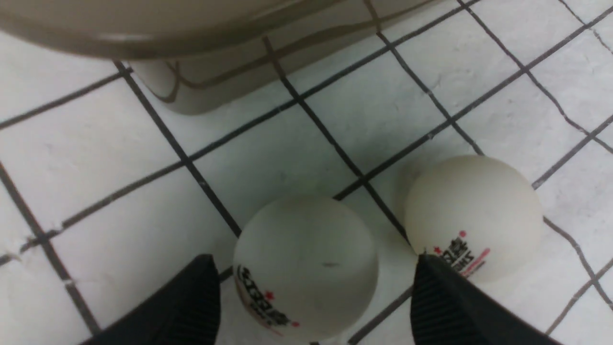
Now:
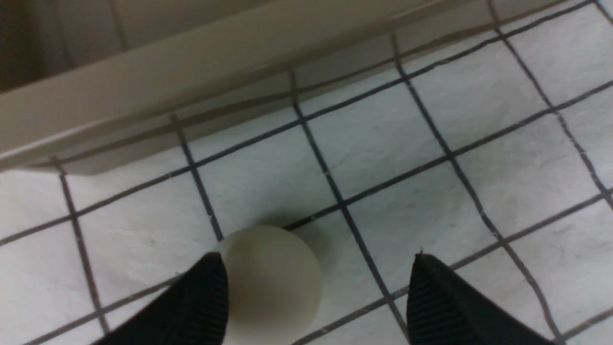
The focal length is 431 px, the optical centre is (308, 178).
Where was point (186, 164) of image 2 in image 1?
[291, 97]
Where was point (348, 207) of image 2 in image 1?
[458, 122]
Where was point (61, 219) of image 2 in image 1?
[174, 166]
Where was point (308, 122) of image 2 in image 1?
[396, 48]
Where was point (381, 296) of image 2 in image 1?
hidden
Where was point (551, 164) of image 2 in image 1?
[600, 70]
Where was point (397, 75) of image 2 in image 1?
[460, 4]
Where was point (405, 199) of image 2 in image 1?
[502, 109]
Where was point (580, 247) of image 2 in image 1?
out of view
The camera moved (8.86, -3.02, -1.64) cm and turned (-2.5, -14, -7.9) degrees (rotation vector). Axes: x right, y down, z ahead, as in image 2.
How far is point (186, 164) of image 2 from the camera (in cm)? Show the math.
In image 1: (291, 97)
Lens distortion: small
With the camera's turn undone = (291, 97) rotated by (2.5, 14, 7.9) degrees = (411, 81)
Shift in x = 411 − 186 = 225 px
Pixels from centre = 411 − 308 = 103 px
Depth = (focal length × move right − pixels from centre × move ahead) ÷ shift = (431 × 8.86 − 103 × (-1.64)) ÷ 225 = (3818.66 − (-168.92)) ÷ 225 = 3987.58 ÷ 225 = 17.7 cm
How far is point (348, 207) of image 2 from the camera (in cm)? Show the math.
In image 1: (458, 122)
Lens distortion: small
With the camera's turn undone = (458, 122) rotated by (2.5, 14, 7.9) degrees = (600, 126)
Shift in x = 600 − 348 = 252 px
Pixels from centre = 600 − 308 = 292 px
Depth = (focal length × move right − pixels from centre × move ahead) ÷ shift = (431 × 8.86 − 292 × (-1.64)) ÷ 252 = (3818.66 − (-478.88)) ÷ 252 = 4297.54 ÷ 252 = 17.1 cm
